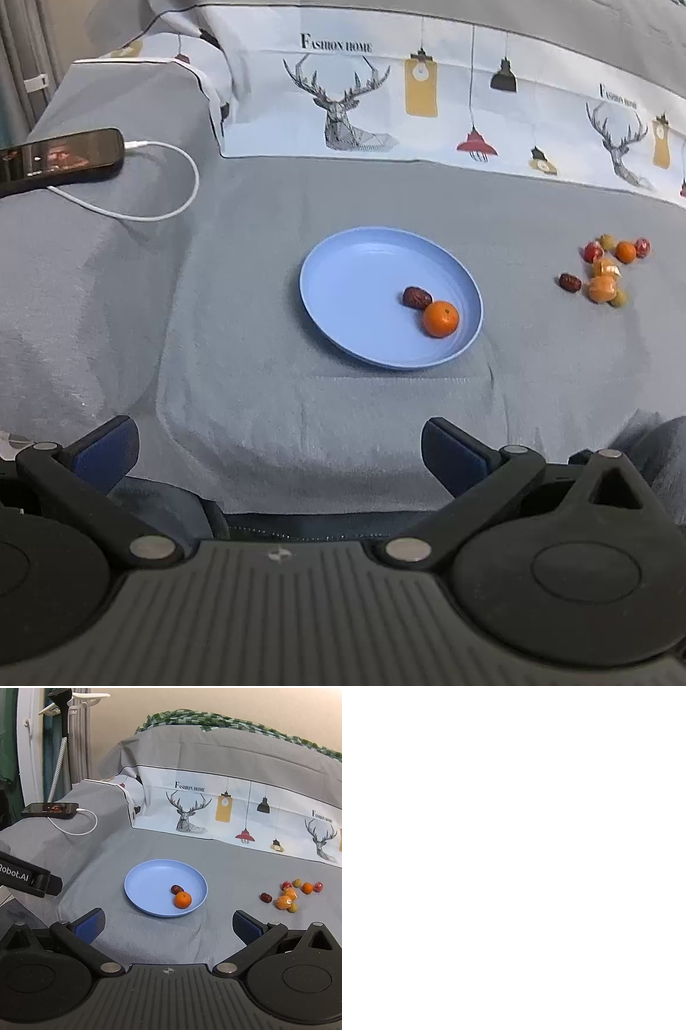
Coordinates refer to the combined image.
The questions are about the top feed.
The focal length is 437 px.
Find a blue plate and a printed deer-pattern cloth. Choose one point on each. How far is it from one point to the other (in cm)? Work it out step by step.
Blue plate: at (355, 276), depth ≈ 48.2 cm
Printed deer-pattern cloth: at (413, 95), depth ≈ 69.2 cm
Difference across the image ≈ 38.6 cm
Depth difference = 69.2 - 48.2 = 21.0 cm
Distance = sqrt(difference across the image^2 + depth difference^2) = sqrt(38.6^2 + 21.0^2) = 43.9 cm
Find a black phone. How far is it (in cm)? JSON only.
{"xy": [41, 163], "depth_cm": 33.6}
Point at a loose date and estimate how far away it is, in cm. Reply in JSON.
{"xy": [570, 282], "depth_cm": 47.5}
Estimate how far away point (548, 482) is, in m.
0.079
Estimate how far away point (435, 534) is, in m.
0.063
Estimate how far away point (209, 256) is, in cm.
51.1
